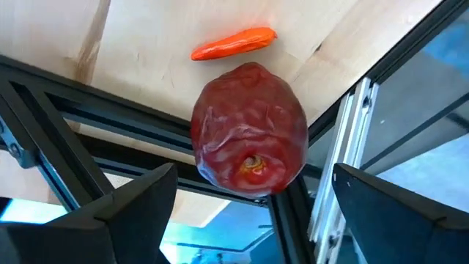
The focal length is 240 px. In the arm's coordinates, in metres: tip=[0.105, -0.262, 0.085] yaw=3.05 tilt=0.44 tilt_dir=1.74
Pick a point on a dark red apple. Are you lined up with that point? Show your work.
Dark red apple: at (249, 128)
Where the gripper would land: (250, 144)
Error right in the picture ≈ 0.000 m
Error up in the picture ≈ 0.007 m
Picture right, in the arm's axes = (cos(yaw), sin(yaw)) = (cos(3.05), sin(3.05)) = (-0.996, 0.091)
Picture up, in the arm's axes = (-sin(yaw), cos(yaw)) = (-0.091, -0.996)
Move = error right × picture right + error up × picture up = 0.000 × (-0.996, 0.091) + 0.007 × (-0.091, -0.996) = (-0.001, -0.007) m
New position = tip + move = (0.105, -0.262) + (-0.001, -0.007) = (0.104, -0.269) m
Distance to move = √((-0.001)² + (-0.007)²) = 0.007 m
Lined up (within 0.02 m)? 0.007 < 0.02, so yes
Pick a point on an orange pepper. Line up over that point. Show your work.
Orange pepper: at (234, 42)
Where the gripper would land: (250, 144)
Error right in the picture ≈ 0.001 m
Error up in the picture ≈ 0.024 m
Picture right, in the arm's axes = (cos(yaw), sin(yaw)) = (cos(3.05), sin(3.05)) = (-0.996, 0.091)
Picture up, in the arm's axes = (-sin(yaw), cos(yaw)) = (-0.091, -0.996)
Move = error right × picture right + error up × picture up = 0.001 × (-0.996, 0.091) + 0.024 × (-0.091, -0.996) = (-0.003, -0.024) m
New position = tip + move = (0.105, -0.262) + (-0.003, -0.024) = (0.102, -0.286) m
Distance to move = √((-0.003)² + (-0.024)²) = 0.024 m
Lined up before moving (within 0.02 m)? 0.024 ≥ 0.02, so no
